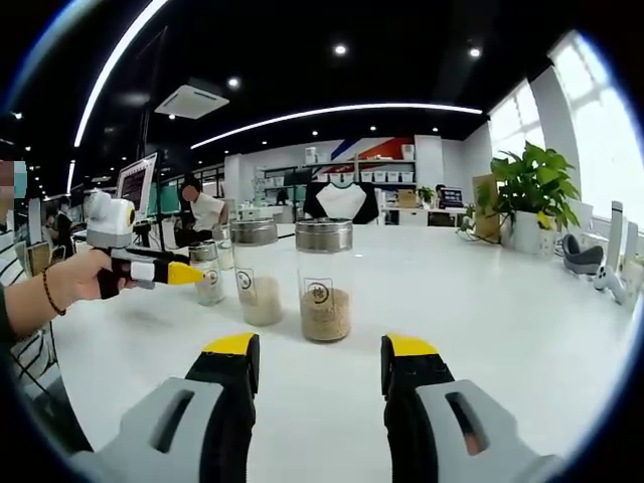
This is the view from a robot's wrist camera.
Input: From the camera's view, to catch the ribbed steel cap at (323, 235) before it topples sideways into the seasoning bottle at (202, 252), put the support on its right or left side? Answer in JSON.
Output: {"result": "left"}
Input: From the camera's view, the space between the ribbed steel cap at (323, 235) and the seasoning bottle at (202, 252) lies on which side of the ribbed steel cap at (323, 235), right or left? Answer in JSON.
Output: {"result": "left"}
